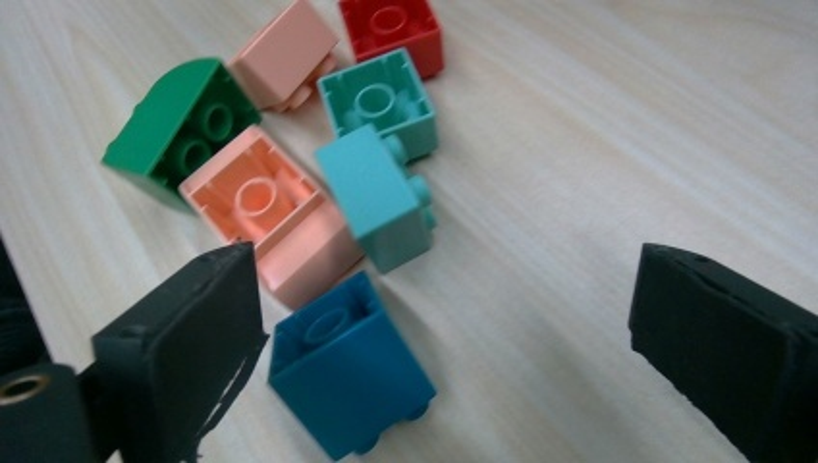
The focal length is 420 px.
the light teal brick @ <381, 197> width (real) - 23 mm
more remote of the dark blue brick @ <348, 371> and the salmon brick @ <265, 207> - the salmon brick
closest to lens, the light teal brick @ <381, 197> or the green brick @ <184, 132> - the light teal brick
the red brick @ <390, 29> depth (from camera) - 149 mm
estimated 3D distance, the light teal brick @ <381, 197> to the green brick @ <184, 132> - 80 mm
